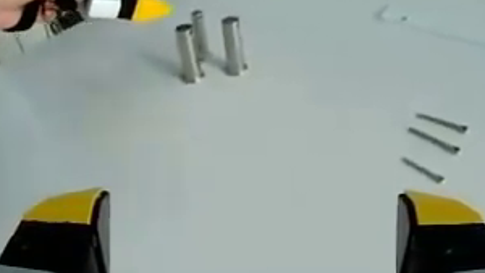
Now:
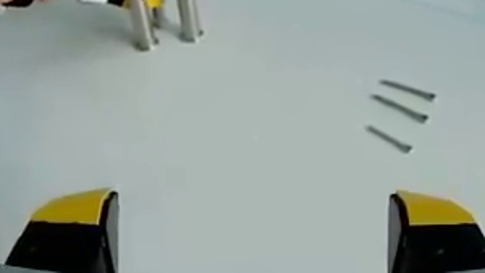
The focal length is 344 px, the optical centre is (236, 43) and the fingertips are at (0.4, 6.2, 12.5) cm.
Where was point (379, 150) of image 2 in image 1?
[412, 180]
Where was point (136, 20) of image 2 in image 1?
[184, 54]
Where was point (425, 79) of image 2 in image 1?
[458, 112]
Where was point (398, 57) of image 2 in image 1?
[431, 91]
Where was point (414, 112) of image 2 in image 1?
[447, 144]
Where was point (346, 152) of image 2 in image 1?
[379, 184]
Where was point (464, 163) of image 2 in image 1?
out of view
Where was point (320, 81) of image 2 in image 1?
[358, 115]
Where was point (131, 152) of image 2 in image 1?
[168, 177]
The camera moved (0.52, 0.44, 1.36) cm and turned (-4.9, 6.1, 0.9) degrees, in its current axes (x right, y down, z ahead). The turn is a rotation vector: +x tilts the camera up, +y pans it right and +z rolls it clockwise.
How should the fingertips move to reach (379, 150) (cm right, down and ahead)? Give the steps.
Match in image 1: (412, 180)
Lens distortion: too large to triangulate
Depth by eye ≈ 22.9 cm
Right of the camera ≈ 10.5 cm
Down from the camera ≈ 7.8 cm
From the fingertips = (right, down, depth) - fingertips = (10.5, 7.8, 22.9) - (0.4, 6.2, 12.5) = (10.1, 1.6, 10.4) cm
Between the fingers? no
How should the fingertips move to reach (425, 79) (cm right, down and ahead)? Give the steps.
Match in image 1: (458, 112)
Lens distortion: too large to triangulate
Depth by eye ≈ 28.8 cm
Right of the camera ≈ 17.9 cm
Down from the camera ≈ 3.4 cm
From the fingertips = (right, down, depth) - fingertips = (17.9, 3.4, 28.8) - (0.4, 6.2, 12.5) = (17.5, -2.8, 16.3) cm
Between the fingers? no
